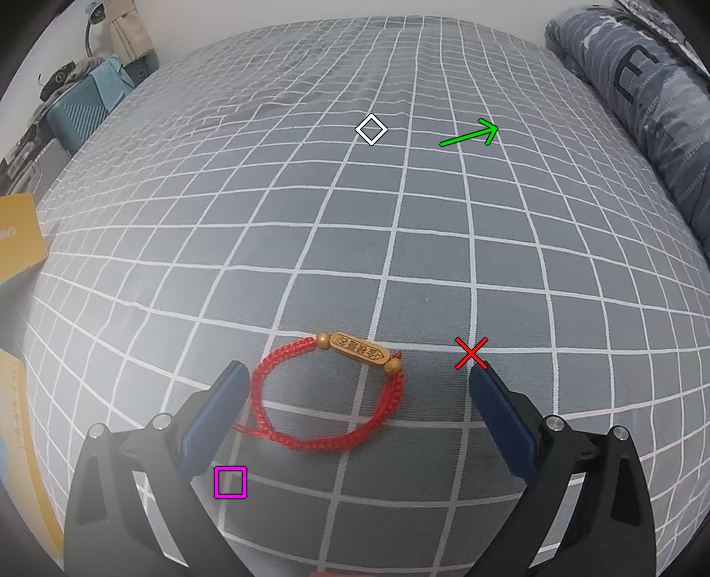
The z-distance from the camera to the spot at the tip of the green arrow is 246 millimeters.
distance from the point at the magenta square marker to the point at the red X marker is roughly 130 millimeters
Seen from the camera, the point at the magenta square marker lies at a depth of 92 millimeters.
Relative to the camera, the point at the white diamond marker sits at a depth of 241 millimeters.
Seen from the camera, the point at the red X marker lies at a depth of 121 millimeters.
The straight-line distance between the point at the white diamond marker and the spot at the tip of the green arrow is 144 millimeters.
